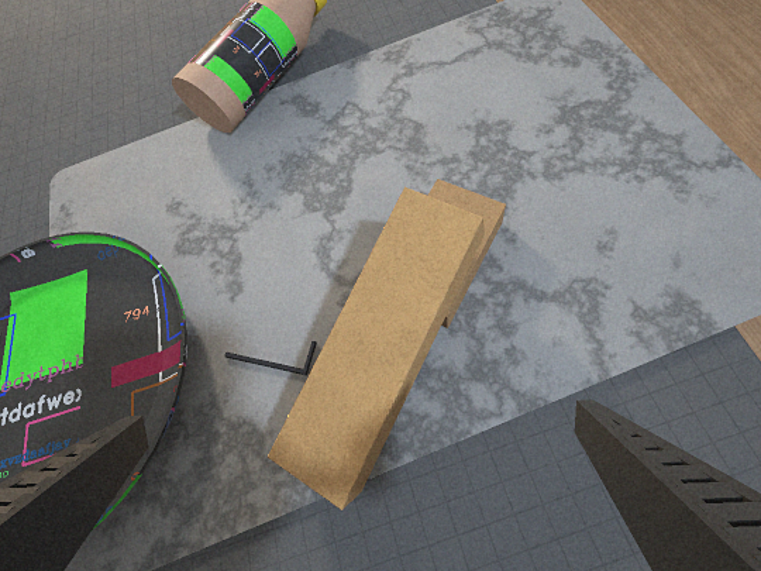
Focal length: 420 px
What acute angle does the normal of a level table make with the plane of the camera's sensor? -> 67 degrees.
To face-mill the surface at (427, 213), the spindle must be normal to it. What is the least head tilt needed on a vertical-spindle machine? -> 13 degrees.
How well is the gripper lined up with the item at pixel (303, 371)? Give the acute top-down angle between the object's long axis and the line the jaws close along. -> 15 degrees.
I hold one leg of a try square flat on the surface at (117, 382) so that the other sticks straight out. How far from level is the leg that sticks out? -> 90 degrees.
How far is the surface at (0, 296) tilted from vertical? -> 68 degrees.
